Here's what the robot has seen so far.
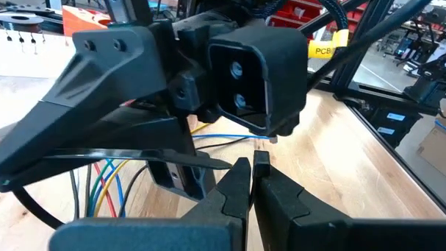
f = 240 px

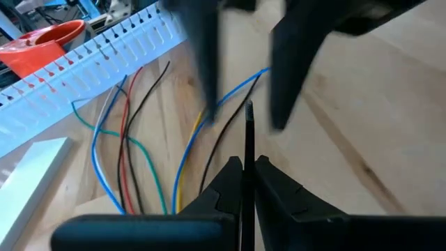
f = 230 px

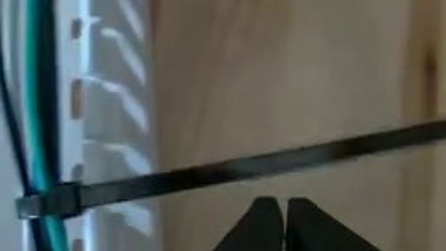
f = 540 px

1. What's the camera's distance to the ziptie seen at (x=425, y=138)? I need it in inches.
5.8 inches
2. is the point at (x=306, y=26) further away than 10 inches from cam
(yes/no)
no
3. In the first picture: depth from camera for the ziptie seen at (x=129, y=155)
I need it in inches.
4.6 inches
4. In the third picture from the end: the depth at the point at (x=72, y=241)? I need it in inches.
1.4 inches
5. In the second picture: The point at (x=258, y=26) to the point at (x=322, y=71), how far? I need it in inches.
5.0 inches
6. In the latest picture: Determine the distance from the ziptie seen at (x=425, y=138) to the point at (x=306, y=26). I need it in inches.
1.9 inches
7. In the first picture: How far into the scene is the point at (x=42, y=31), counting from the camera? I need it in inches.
19.1 inches
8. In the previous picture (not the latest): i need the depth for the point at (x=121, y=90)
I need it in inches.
11.1 inches
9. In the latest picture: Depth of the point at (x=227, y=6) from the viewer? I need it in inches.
6.7 inches
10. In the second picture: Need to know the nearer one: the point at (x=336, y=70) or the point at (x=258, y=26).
the point at (x=336, y=70)
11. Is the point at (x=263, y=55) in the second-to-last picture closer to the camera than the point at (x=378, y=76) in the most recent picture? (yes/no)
no
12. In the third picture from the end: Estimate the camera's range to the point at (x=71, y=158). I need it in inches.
4.2 inches
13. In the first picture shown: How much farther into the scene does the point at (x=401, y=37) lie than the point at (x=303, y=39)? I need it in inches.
147.8 inches
